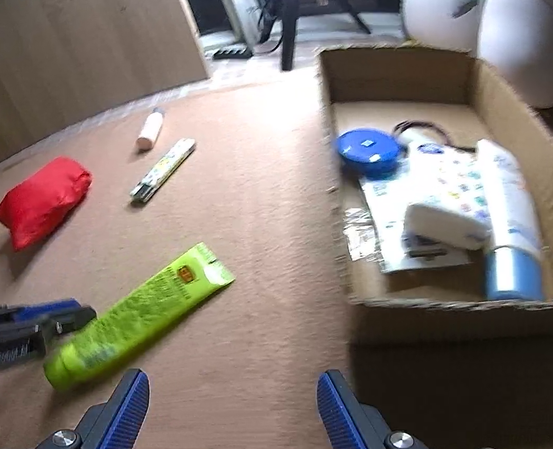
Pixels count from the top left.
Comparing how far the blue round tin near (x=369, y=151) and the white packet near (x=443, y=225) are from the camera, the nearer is the white packet.
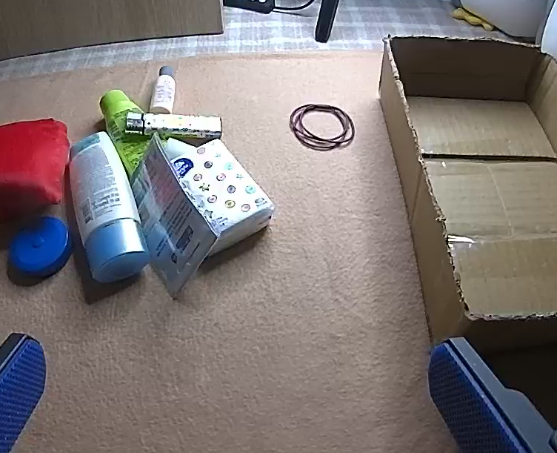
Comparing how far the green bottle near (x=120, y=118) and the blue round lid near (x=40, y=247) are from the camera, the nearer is the blue round lid.
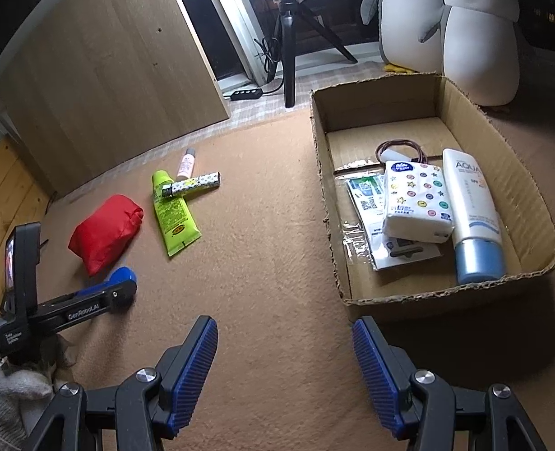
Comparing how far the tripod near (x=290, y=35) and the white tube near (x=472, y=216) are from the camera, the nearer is the white tube.
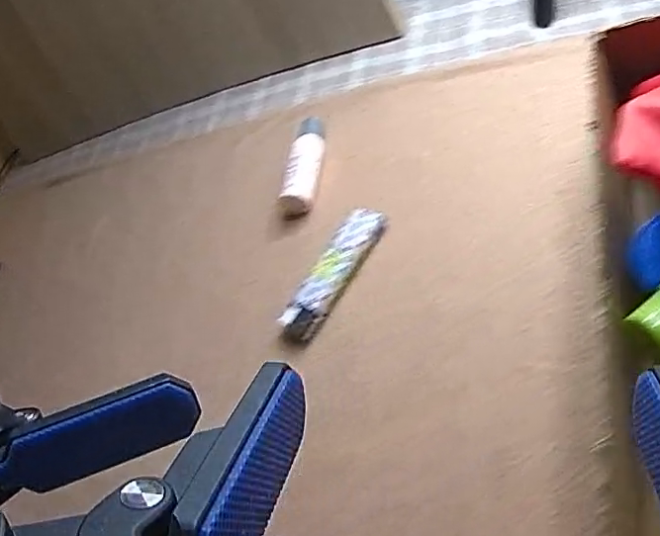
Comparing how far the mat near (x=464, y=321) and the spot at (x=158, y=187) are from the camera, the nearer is the mat near (x=464, y=321).
